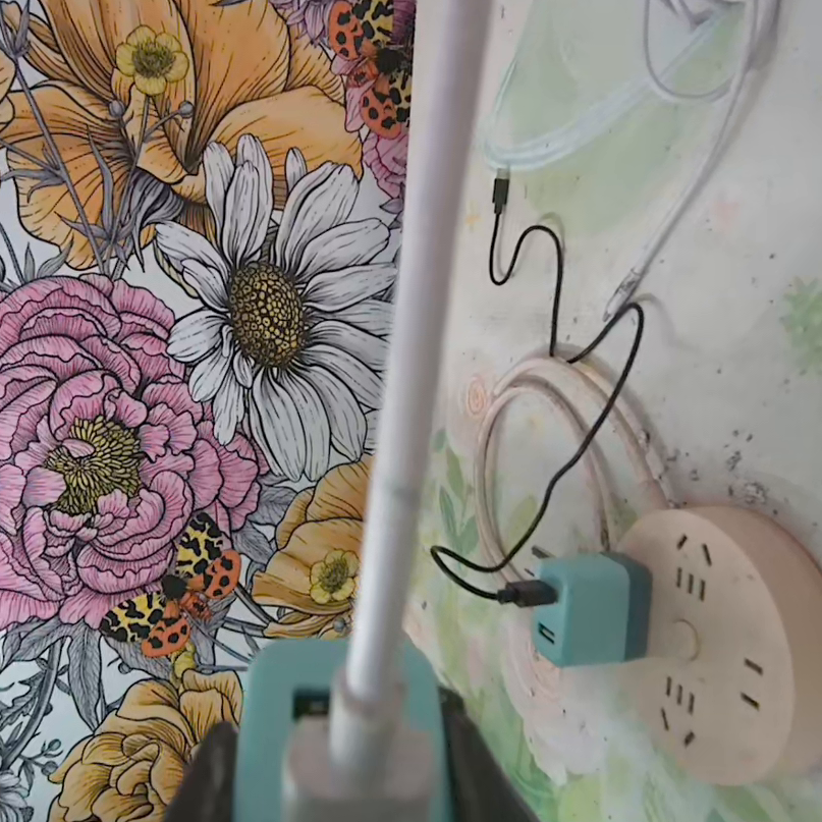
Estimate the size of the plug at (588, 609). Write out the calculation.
Real span ~ 5.2 cm
Endpoints: (530, 614), (649, 604)
Span in pixels = sqrt((649 - 530)**2 + (614 - 604)**2) = 119 px
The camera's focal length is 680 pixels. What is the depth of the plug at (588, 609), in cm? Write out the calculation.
Depth = focal length * real span / span in pixels = 680 * 5.2 / 119 = 29.7 cm
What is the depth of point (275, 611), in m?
0.76
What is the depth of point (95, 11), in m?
0.64
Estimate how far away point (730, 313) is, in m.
0.30
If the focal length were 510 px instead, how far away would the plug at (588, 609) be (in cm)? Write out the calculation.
Depth = focal length * real span / span in pixels = 510 * 5.2 / 119 = 22.3 cm
